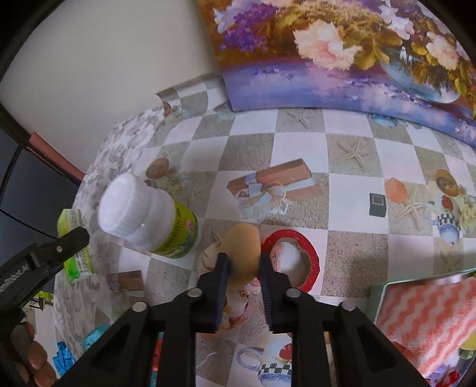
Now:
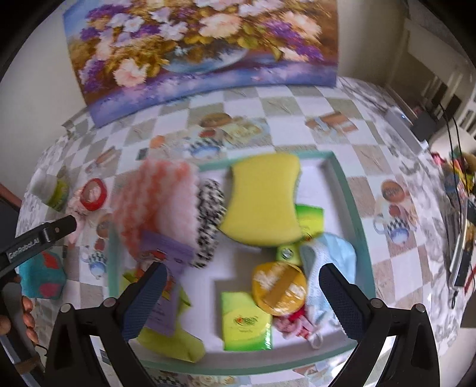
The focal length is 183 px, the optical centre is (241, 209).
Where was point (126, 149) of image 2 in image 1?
[336, 180]
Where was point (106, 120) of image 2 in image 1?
[258, 104]
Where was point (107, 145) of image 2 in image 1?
[280, 152]
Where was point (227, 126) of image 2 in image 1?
[458, 198]
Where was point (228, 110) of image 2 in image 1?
[452, 171]
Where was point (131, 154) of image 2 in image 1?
[352, 195]
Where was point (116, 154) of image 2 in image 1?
[316, 181]
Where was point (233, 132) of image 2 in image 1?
[464, 211]
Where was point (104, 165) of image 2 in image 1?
[288, 194]
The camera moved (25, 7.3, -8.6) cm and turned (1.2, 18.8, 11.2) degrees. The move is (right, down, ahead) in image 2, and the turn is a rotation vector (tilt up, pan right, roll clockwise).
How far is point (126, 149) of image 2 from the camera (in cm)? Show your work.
Match in image 1: (336, 180)
Lens distortion: too large to triangulate
Depth by eye ≈ 28.2 cm
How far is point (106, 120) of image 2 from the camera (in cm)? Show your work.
Match in image 1: (258, 104)
Lens distortion: too large to triangulate
Depth by eye ≈ 32.2 cm
